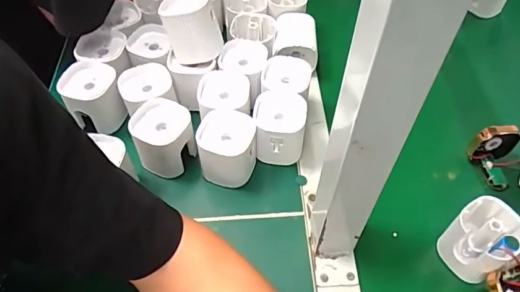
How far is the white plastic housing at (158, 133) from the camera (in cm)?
44.4
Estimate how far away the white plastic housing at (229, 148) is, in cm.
44.0
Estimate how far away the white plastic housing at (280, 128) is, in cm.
46.2
